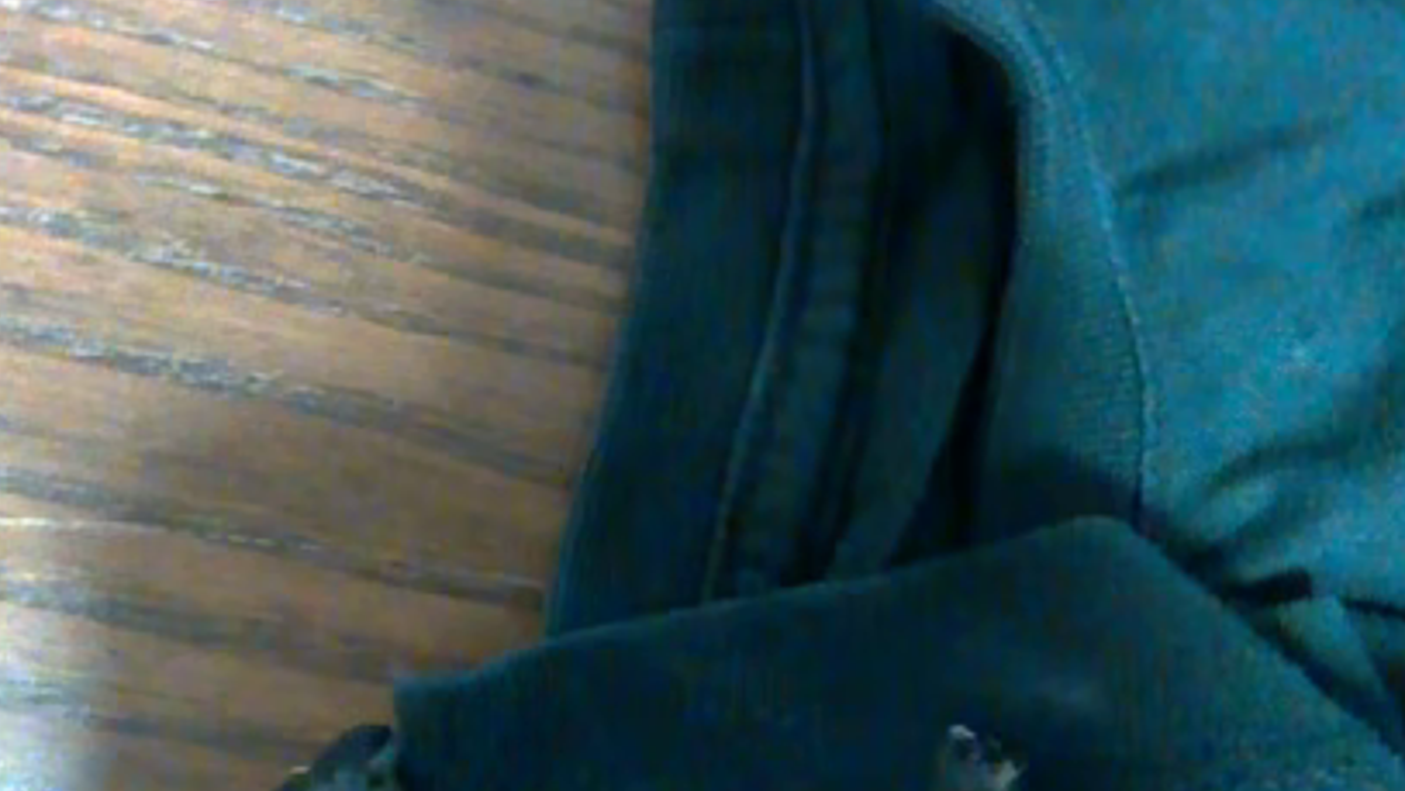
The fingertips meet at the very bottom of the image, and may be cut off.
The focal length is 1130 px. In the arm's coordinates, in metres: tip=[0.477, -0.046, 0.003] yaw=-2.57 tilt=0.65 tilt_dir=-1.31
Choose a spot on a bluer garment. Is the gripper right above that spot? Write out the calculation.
Bluer garment: pixel (1178, 450)
Where the gripper would land: (668, 786)
Error right in the image ≈ 0.050 m
Error up in the image ≈ 0.030 m
Image right, in the arm's axes = (cos(yaw), sin(yaw)) = (cos(-2.57), sin(-2.57)) = (-0.841, -0.541)
Image up, in the arm's axes = (-sin(yaw), cos(yaw)) = (0.541, -0.841)
Move = error right * image right + error up * image up = 0.050 * (-0.841, -0.541) + 0.030 * (0.541, -0.841) = (-0.026, -0.052) m
Goal = tip + move = (0.477, -0.046) + (-0.026, -0.052) = (0.451, -0.098) m
Length of the move = sqrt((-0.026)^2 + (-0.052)^2) = 0.058 m
Lined up (within 0.02 m)? 0.058 >= 0.02, so no
